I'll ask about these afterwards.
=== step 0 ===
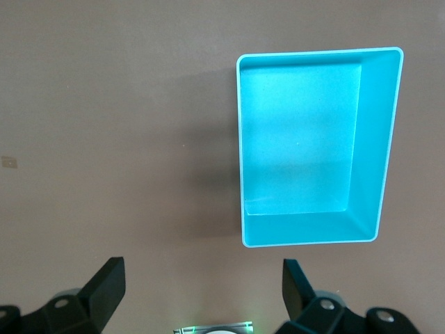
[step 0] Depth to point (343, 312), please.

It's about 101 mm away.

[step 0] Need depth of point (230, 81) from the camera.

Maybe 490 mm.

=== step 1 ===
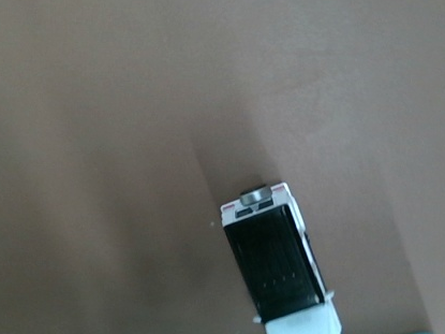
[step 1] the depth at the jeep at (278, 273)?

It's 253 mm away.

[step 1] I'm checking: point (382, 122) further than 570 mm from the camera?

no

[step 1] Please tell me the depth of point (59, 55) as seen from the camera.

Estimated at 303 mm.

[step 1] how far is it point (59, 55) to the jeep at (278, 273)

Looks like 214 mm.

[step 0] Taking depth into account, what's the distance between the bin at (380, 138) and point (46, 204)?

656 mm

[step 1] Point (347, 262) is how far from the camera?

299 mm or so.

